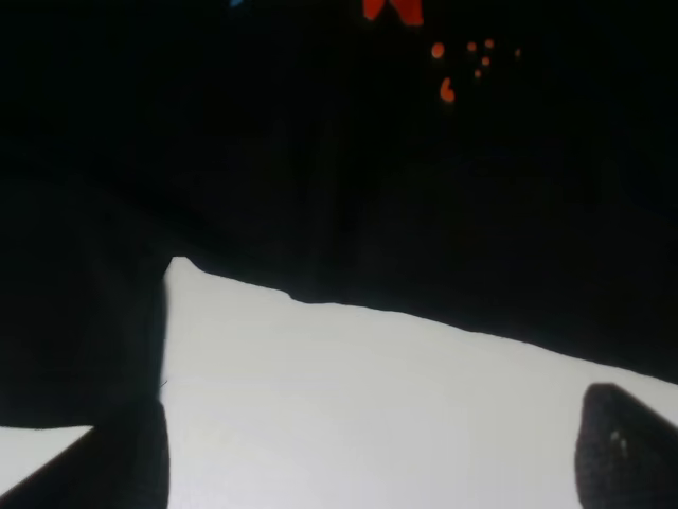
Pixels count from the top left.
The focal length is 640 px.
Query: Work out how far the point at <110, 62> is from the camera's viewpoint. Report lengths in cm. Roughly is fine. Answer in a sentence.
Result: Relative to the camera, the point at <110, 62> sits at a depth of 25cm.
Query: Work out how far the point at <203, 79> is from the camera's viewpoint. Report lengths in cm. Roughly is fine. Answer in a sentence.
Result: Relative to the camera, the point at <203, 79> sits at a depth of 25cm.
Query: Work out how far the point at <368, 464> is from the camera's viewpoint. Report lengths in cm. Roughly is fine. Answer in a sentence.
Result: Relative to the camera, the point at <368, 464> sits at a depth of 26cm.
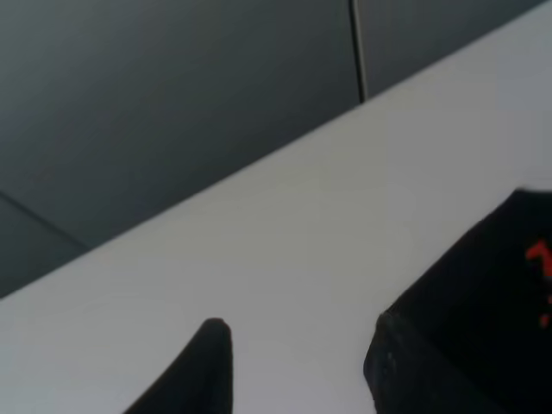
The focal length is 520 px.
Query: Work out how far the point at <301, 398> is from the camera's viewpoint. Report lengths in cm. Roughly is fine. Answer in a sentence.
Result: Relative to the camera, the point at <301, 398> sits at a depth of 32cm.
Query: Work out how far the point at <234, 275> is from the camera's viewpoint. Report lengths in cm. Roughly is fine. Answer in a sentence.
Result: Relative to the camera, the point at <234, 275> sits at a depth of 37cm.
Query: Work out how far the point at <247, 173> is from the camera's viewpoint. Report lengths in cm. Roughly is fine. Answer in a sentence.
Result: Relative to the camera, the point at <247, 173> sits at a depth of 40cm.
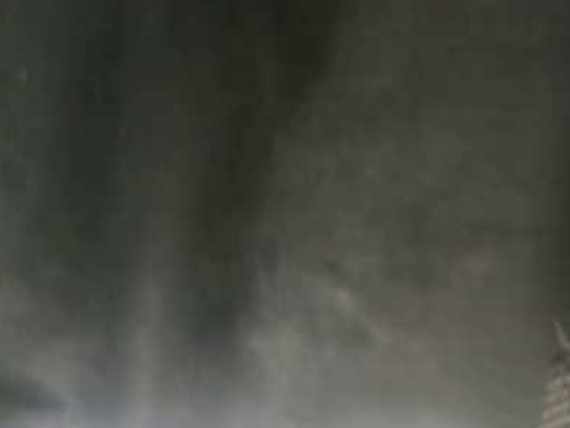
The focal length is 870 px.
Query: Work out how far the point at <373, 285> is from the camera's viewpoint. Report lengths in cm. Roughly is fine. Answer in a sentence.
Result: Relative to the camera, the point at <373, 285> sits at a depth of 14cm.
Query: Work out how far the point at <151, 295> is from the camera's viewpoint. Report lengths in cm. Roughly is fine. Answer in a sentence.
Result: Relative to the camera, the point at <151, 295> sits at a depth of 14cm.
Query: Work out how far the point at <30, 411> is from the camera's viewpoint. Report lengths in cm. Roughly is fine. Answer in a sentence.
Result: Relative to the camera, the point at <30, 411> sits at a depth of 15cm.
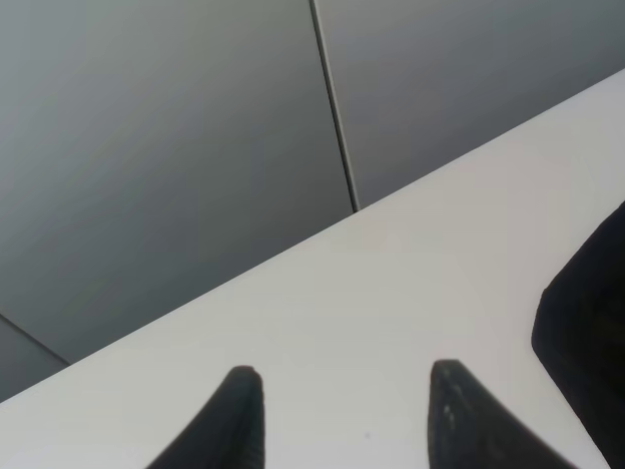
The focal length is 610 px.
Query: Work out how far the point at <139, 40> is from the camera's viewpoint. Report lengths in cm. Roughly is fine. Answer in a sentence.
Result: Relative to the camera, the point at <139, 40> sits at a depth of 47cm.
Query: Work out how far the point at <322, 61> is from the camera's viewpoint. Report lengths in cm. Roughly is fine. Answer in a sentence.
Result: Relative to the camera, the point at <322, 61> sits at a depth of 56cm.
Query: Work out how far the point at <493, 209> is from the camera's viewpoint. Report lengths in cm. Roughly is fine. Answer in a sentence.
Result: Relative to the camera, the point at <493, 209> sits at a depth of 49cm.
